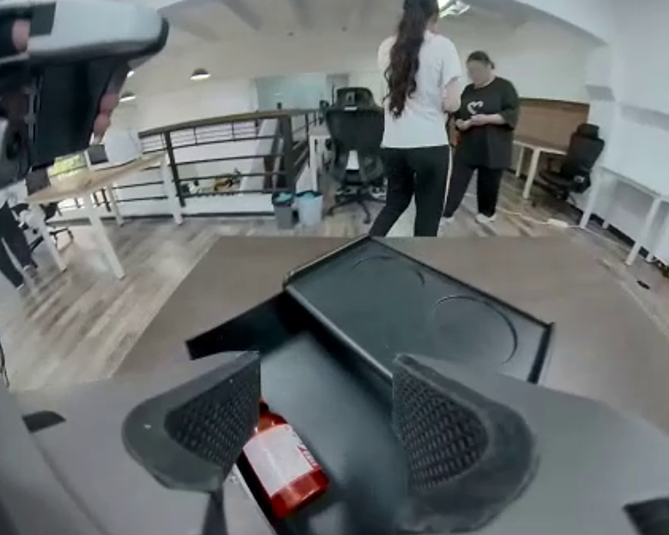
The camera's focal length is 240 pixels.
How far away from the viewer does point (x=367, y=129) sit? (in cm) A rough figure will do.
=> 192
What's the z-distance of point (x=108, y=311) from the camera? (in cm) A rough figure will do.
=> 135
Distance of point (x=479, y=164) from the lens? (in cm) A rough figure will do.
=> 204
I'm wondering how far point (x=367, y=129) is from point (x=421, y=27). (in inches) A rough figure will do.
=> 45
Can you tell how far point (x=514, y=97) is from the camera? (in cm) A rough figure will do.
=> 152
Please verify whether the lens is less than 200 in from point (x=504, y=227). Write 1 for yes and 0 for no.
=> 1
